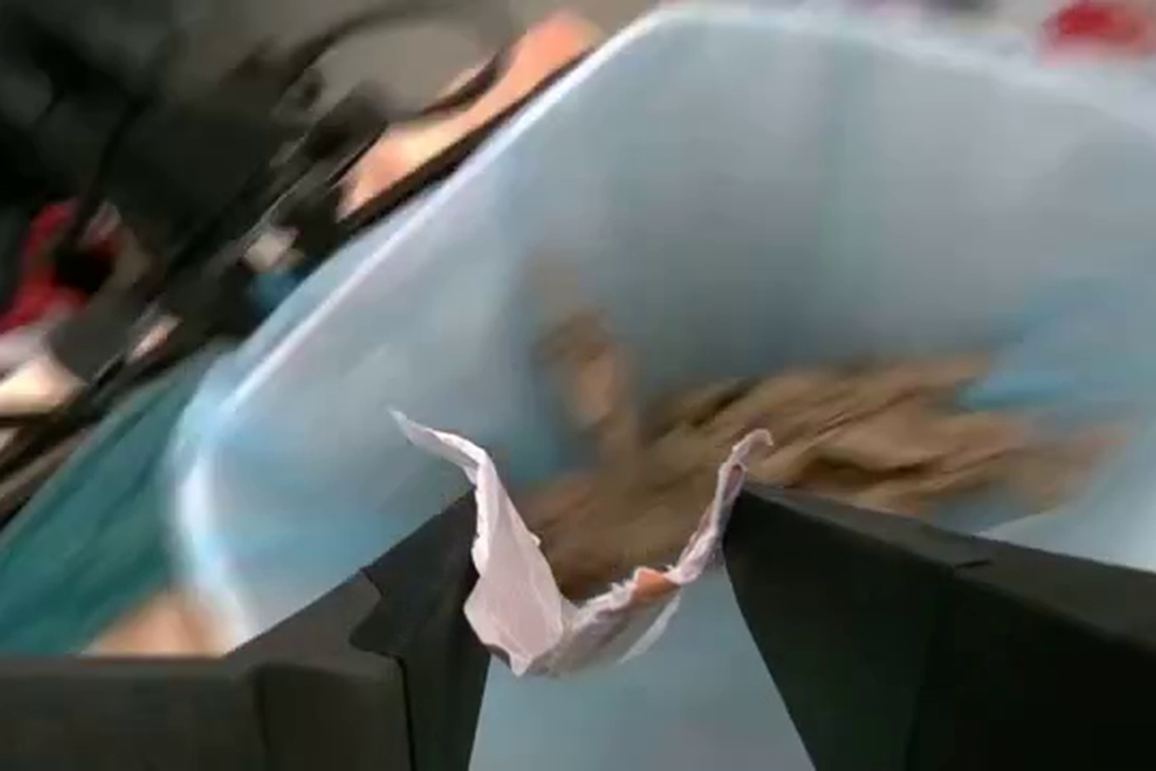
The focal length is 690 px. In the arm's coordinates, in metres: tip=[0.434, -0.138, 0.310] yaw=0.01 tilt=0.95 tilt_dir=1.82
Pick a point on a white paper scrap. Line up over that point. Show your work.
White paper scrap: pixel (512, 577)
Spot straight below the gripper: (757, 726)
Gap right in the picture ~ -0.010 m
Gap up in the picture ~ -0.015 m, after correcting for the viewing angle (in raw pixels, the point is above the landing spot)
Picture right, in the arm's axes = (cos(yaw), sin(yaw)) = (cos(0.01), sin(0.01)) = (1.000, 0.010)
Picture up, in the arm's axes = (-sin(yaw), cos(yaw)) = (-0.010, 1.000)
Move = gap right * picture right + gap up * picture up = -0.010 * (1.000, 0.010) + (-0.015) * (-0.010, 1.000) = (-0.010, -0.015) m
Goal = tip + move = (0.434, -0.138) + (-0.010, -0.015) = (0.424, -0.153) m
Distance to move = sqrt((-0.010)**2 + (-0.015)**2) = 0.018 m
Lined up already (within 0.02 m)? 0.018 < 0.02, so yes
